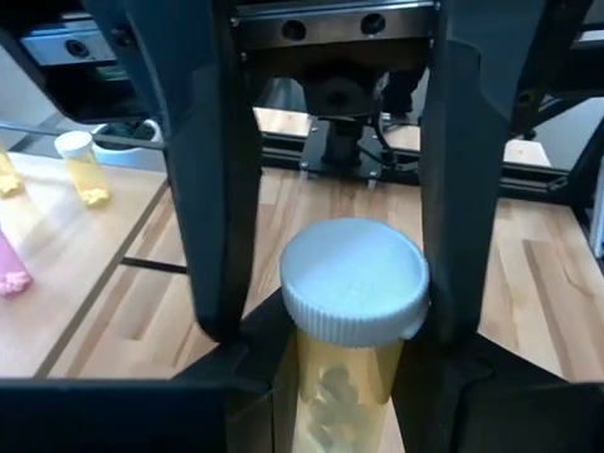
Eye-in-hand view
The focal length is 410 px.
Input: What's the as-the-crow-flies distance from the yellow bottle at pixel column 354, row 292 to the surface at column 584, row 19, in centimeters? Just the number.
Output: 9.0
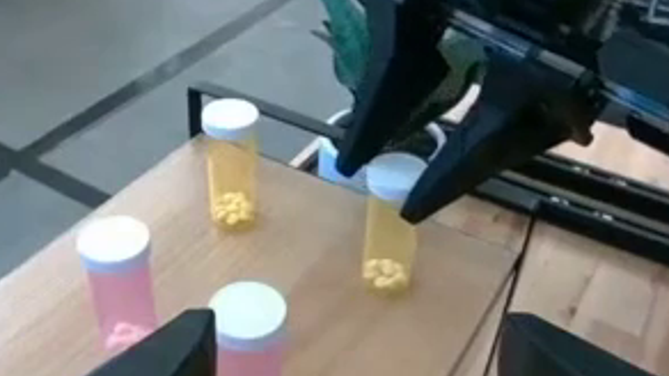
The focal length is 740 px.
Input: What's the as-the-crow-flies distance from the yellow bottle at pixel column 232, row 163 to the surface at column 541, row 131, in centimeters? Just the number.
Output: 14.5
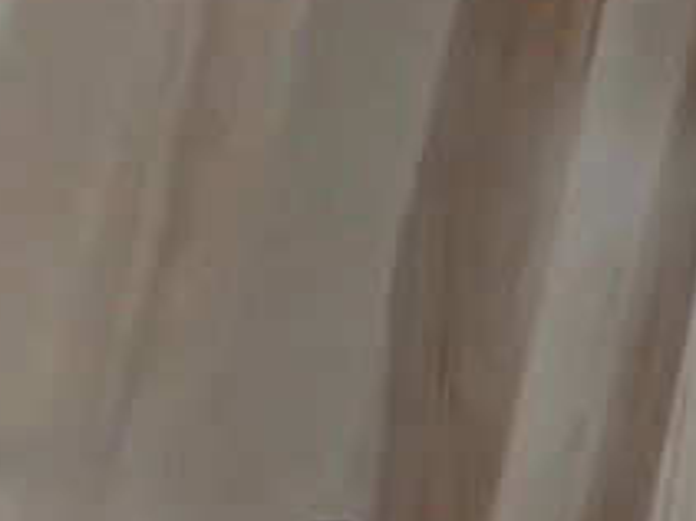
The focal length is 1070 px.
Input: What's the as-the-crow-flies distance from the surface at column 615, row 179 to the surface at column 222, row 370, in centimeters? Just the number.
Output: 13.2
